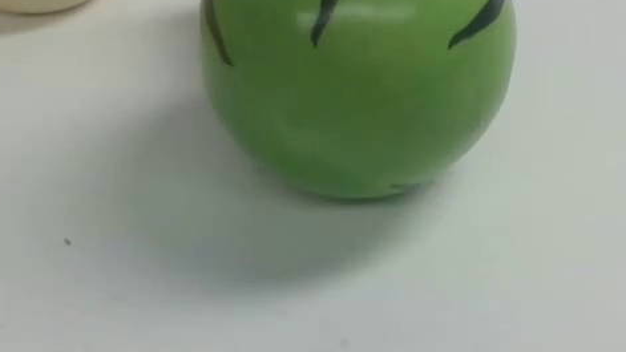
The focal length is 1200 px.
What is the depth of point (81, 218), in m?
0.304
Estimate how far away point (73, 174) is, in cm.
31.6
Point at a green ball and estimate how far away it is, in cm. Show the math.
Location: (359, 16)
Opposite edges: (202, 37), (515, 37)
Size in the image = 515 - 202 = 313 px
Real size ≈ 7.2 cm
Depth = focal length * real size / size in the image = 1200 * 7.2 / 313 = 27.6 cm
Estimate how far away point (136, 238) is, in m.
0.298
